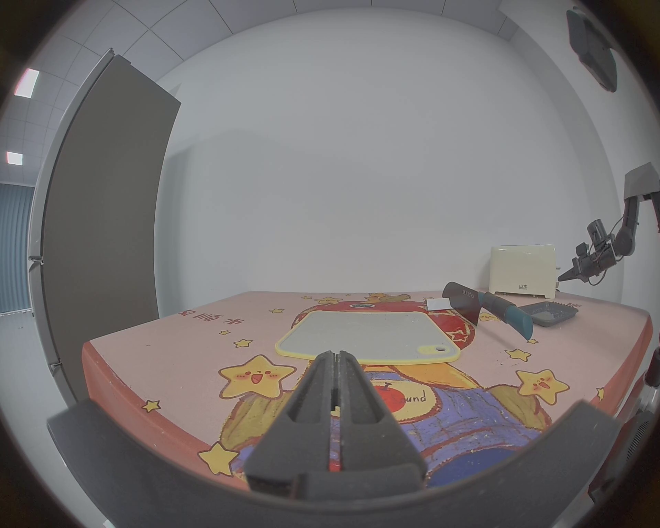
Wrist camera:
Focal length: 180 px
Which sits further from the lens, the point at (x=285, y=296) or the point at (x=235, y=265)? the point at (x=235, y=265)
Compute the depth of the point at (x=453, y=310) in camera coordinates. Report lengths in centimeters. around 35.5 centimetres
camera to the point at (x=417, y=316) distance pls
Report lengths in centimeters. around 33.7 centimetres
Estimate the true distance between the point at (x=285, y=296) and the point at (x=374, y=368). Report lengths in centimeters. around 43.8 centimetres
